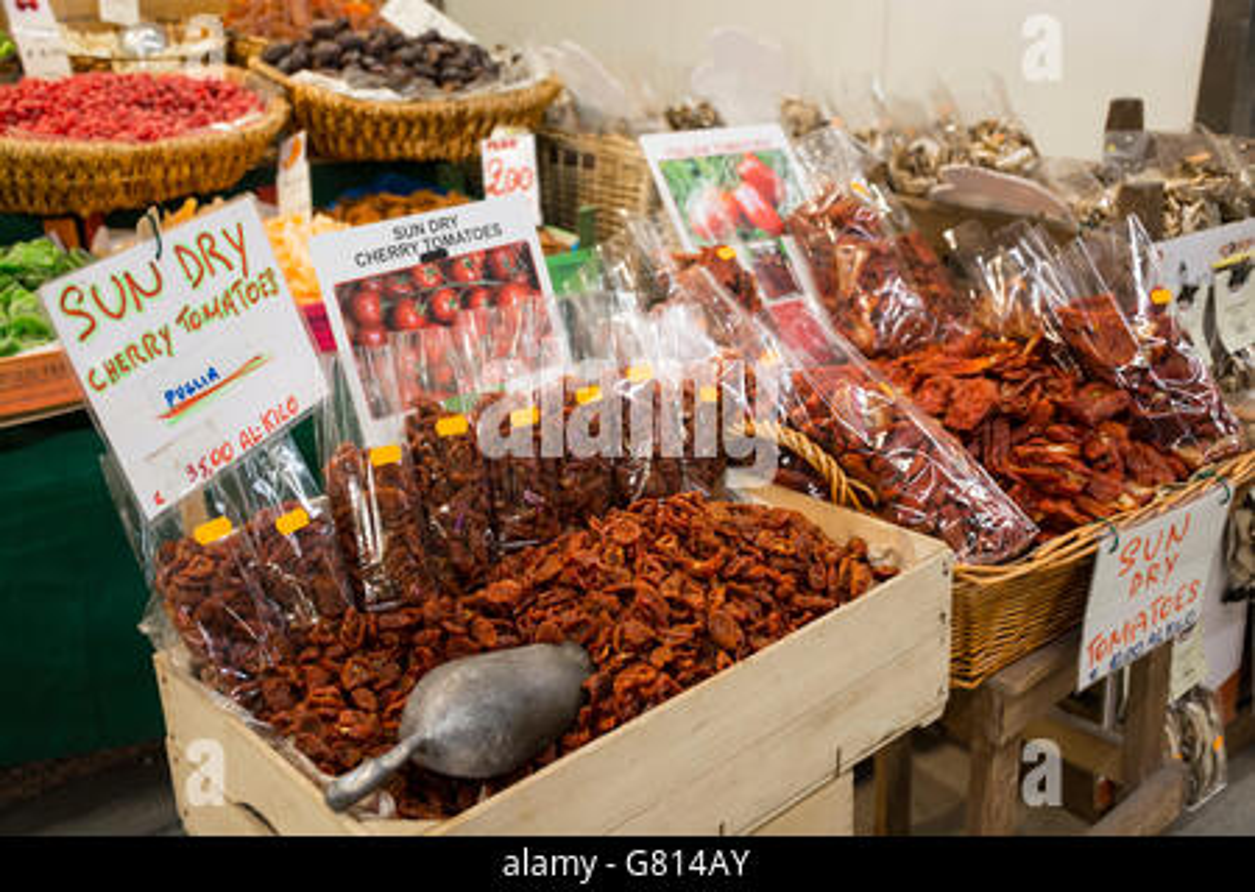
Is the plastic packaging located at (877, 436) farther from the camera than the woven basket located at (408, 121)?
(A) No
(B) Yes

A

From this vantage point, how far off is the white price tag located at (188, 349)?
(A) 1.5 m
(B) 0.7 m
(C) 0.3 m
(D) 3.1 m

A

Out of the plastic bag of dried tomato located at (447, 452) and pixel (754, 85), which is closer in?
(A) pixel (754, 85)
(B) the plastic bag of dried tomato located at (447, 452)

B

